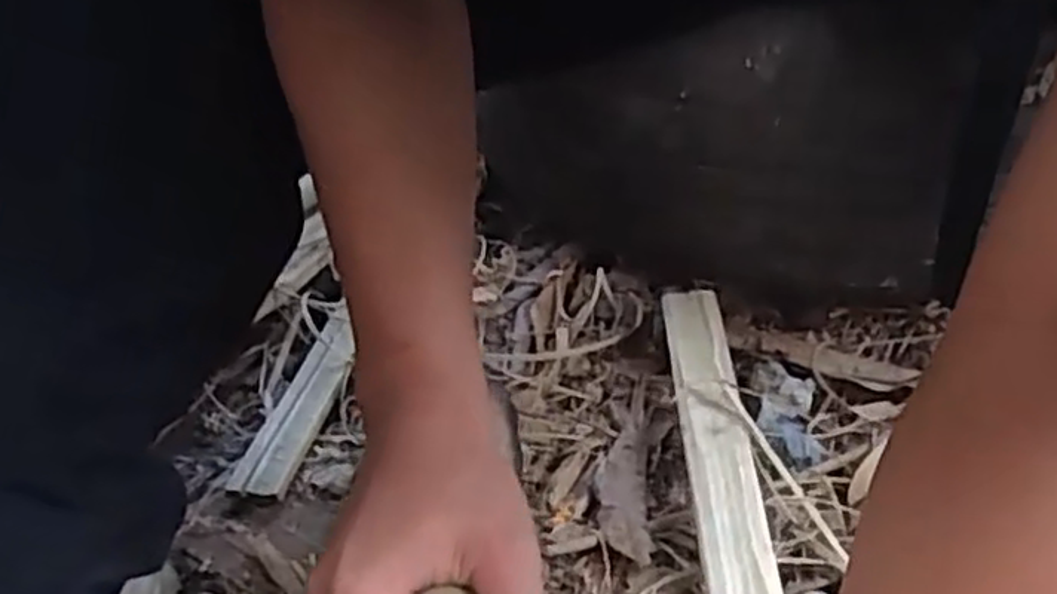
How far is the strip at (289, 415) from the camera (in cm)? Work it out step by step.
Edges: (347, 310), (233, 491)
True size ≈ 13.4 cm
Size in pixels = √((347 − 233)² + (491 − 310)²) = 214 px
Focal length ≈ 960 px
Distance from the camera = focal length × true size ÷ size in pixels = 960 × 13.4 ÷ 214 = 60.1 cm
